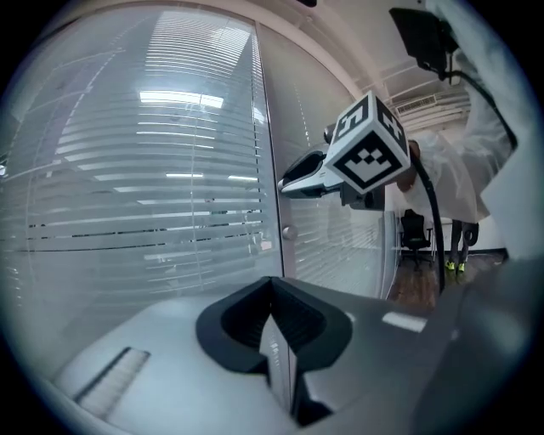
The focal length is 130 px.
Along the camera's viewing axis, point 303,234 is 29.1 centimetres out.
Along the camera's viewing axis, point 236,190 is 21.3 centimetres out.
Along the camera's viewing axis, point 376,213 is 67.5 centimetres out.
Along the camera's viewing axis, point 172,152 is 15.9 centimetres out.
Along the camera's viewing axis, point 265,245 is 23.6 centimetres out.
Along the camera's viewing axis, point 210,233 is 18.5 centimetres out.
